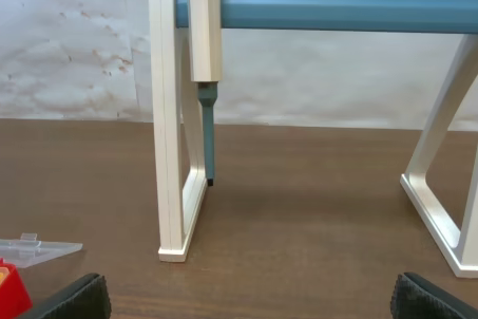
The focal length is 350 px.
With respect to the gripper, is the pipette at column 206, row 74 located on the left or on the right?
Left

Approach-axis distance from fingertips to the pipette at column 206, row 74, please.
Approx. 18.6 cm

